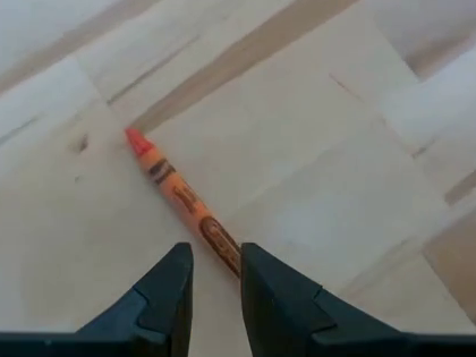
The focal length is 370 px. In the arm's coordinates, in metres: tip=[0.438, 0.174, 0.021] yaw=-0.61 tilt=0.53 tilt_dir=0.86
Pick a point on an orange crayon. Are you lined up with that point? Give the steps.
Orange crayon: at (183, 203)
Going straight down, the gripper lands at: (209, 262)
Offset right in the image ~ -0.009 m
Offset up in the image ~ 0.022 m
Image right, in the arm's axes = (cos(yaw), sin(yaw)) = (cos(-0.61), sin(-0.61)) = (0.820, -0.573)
Image up, in the arm's axes = (-sin(yaw), cos(yaw)) = (0.573, 0.820)
Move = offset right * image right + offset up * image up = -0.009 * (0.820, -0.573) + 0.022 * (0.573, 0.820) = (0.005, 0.023) m
Target = tip + move = (0.438, 0.174) + (0.005, 0.023) = (0.443, 0.197) m
Length of the move = sqrt(0.005**2 + 0.023**2) = 0.024 m
Lined up (within 0.02 m)? 0.024 >= 0.02, so no
